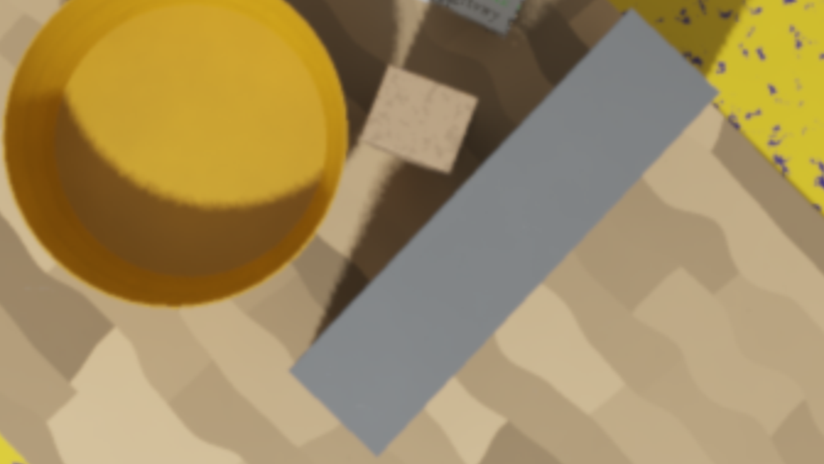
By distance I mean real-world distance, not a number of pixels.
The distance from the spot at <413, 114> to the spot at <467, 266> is 3 inches.
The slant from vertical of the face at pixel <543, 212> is 90°.
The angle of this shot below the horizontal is 89°.
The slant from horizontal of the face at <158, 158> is 0°.
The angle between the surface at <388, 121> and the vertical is 90°.
